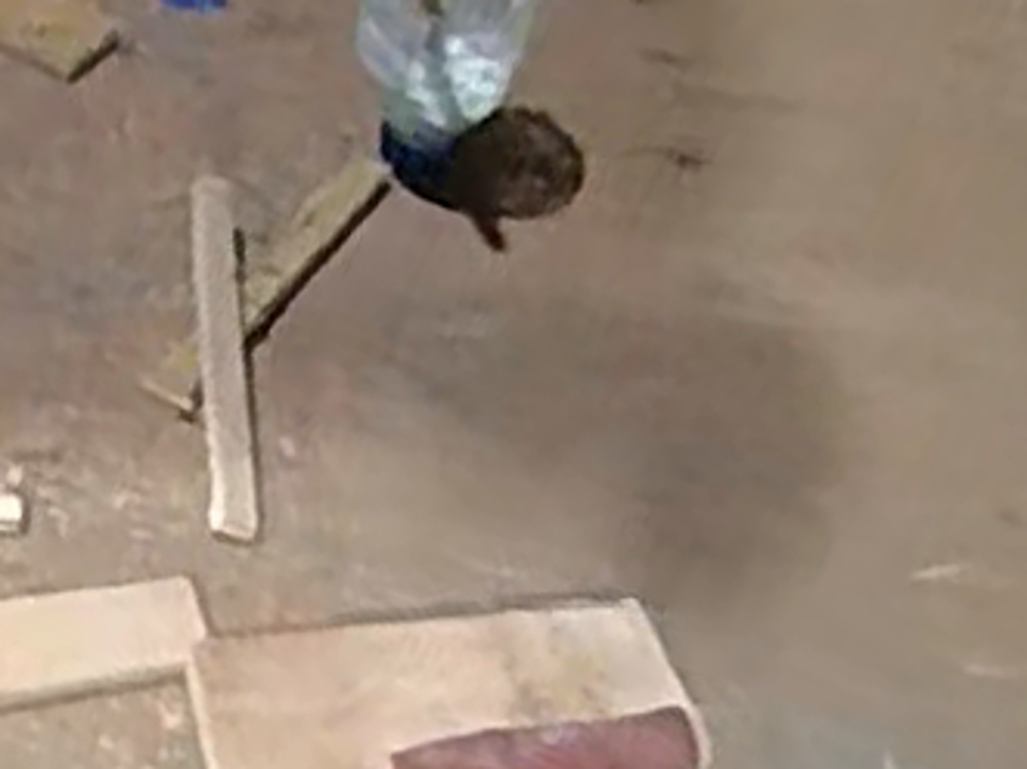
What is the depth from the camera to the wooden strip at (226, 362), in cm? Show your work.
Edges: (210, 175), (235, 544)
Actual size parallel to the image plane ≈ 13.4 cm
Apparent size = √((235 - 210)² + (544 - 175)²) = 370 px
Focal length ≈ 2050 px
Depth = focal length × actual size / apparent size = 2050 × 13.4 / 370 = 74.2 cm
